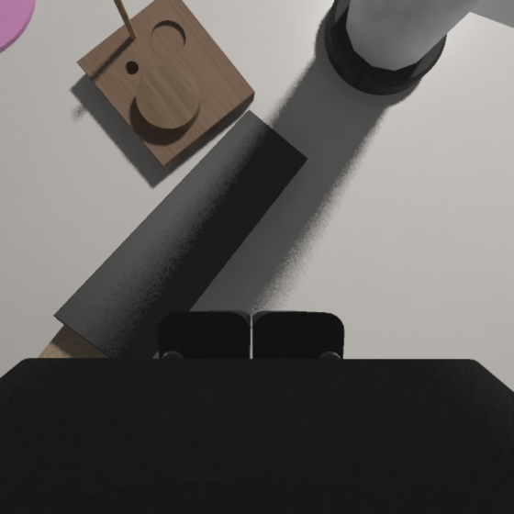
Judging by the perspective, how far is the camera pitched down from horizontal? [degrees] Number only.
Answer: 86
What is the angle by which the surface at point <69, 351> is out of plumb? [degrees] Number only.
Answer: 90
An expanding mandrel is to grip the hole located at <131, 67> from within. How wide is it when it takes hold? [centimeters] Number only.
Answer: 0.9
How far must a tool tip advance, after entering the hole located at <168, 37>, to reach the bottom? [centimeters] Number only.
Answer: 0.3
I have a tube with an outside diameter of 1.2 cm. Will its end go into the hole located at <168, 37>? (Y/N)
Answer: Y
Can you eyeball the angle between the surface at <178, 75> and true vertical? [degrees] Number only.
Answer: 90
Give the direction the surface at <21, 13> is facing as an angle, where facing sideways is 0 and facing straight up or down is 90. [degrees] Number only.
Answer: 90
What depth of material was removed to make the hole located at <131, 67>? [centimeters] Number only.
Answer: 1.1
